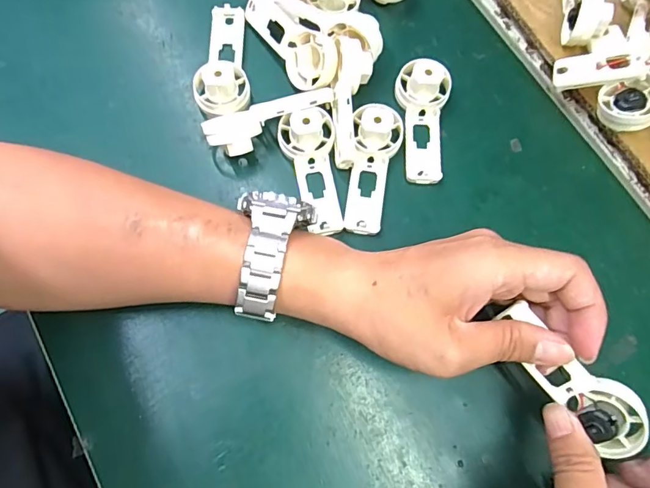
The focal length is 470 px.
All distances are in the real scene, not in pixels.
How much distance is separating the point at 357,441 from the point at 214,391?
3.65 inches

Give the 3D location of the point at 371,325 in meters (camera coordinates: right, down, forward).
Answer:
(0.024, 0.042, 0.249)

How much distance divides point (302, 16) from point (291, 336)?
234 mm

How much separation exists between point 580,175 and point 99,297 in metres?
0.334

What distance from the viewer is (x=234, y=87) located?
0.343 meters

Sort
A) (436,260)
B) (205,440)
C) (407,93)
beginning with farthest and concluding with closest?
(407,93) → (205,440) → (436,260)

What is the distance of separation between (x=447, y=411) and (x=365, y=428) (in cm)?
5.3

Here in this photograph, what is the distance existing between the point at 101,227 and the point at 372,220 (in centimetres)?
16.8

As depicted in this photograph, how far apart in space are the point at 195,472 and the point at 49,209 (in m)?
0.170

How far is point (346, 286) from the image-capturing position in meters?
0.254

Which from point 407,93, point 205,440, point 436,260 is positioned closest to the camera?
point 436,260

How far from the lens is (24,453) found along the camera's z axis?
30.3 centimetres

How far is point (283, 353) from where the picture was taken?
0.986 ft

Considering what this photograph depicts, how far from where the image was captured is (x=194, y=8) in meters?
0.377

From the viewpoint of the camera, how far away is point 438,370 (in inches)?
9.37

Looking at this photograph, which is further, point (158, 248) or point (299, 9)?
point (299, 9)

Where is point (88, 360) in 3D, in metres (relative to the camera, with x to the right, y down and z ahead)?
(-0.147, 0.072, 0.295)

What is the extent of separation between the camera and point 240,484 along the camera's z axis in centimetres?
27.9

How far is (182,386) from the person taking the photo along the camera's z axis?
0.294 m

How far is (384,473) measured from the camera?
28.3 cm

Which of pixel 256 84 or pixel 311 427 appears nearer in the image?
pixel 311 427

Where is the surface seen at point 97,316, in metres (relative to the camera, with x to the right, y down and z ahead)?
(-0.145, 0.046, 0.303)

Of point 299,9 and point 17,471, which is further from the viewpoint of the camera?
point 299,9
